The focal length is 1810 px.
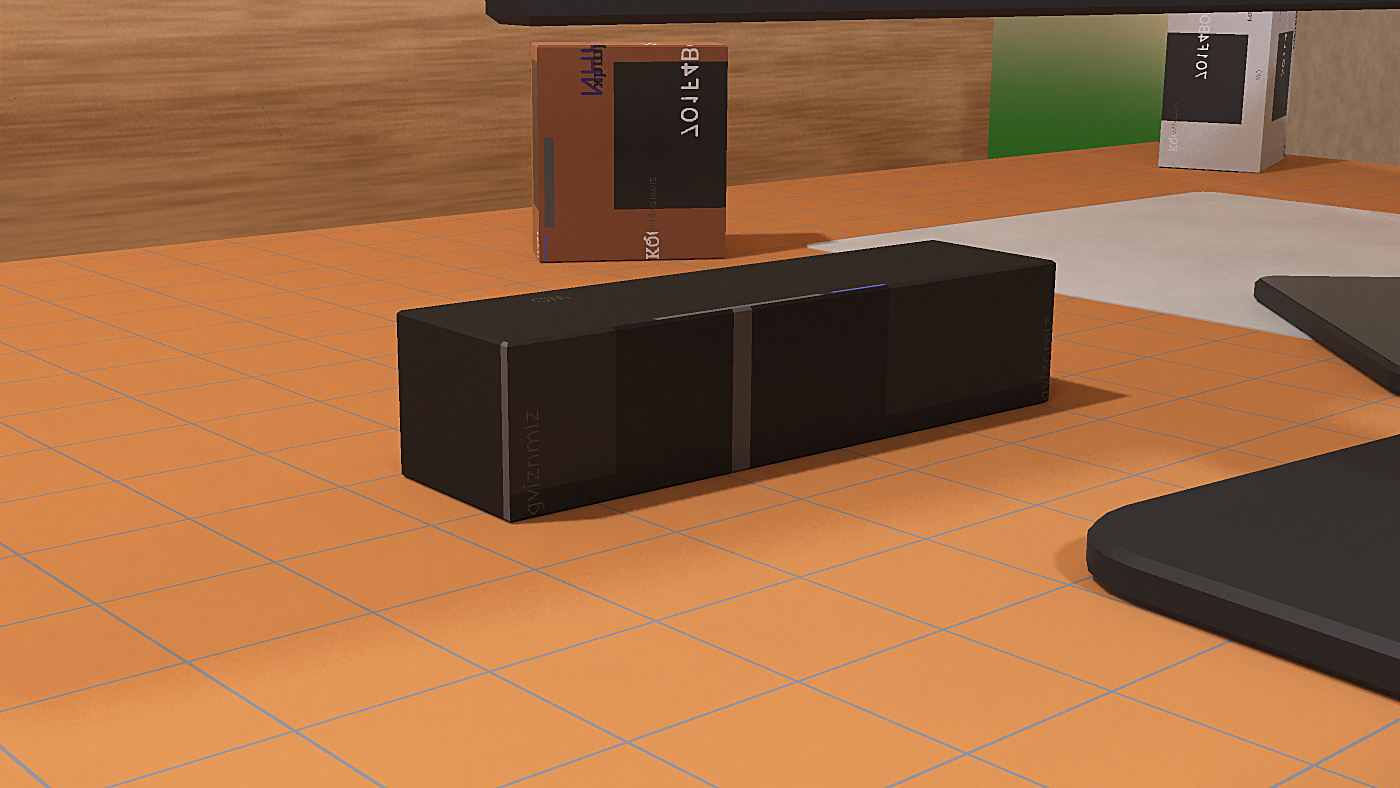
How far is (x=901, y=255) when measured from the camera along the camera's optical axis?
0.504 m

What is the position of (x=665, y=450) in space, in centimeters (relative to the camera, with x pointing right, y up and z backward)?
(-0.8, -1.3, -42.1)

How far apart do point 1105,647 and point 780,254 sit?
439 millimetres

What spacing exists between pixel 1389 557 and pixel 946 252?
18.7 centimetres

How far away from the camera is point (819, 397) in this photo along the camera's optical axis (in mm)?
450

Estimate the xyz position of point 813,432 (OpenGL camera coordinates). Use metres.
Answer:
(0.028, -0.010, -0.451)

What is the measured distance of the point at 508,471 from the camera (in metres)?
0.394

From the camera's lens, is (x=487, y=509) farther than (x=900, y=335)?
No

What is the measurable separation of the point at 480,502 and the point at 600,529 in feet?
0.099

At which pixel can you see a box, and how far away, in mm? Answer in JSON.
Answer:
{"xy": [628, 151], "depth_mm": 722}

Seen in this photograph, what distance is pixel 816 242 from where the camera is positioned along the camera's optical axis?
0.786 metres

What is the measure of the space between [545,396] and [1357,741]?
18.3 cm

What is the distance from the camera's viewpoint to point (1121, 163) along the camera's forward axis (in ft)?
3.588

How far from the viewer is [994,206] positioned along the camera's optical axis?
0.903m

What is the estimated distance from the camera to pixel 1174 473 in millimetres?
440

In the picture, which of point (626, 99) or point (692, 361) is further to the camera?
point (626, 99)

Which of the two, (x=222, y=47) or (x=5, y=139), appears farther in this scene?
(x=222, y=47)

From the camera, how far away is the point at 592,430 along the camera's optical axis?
0.406 m
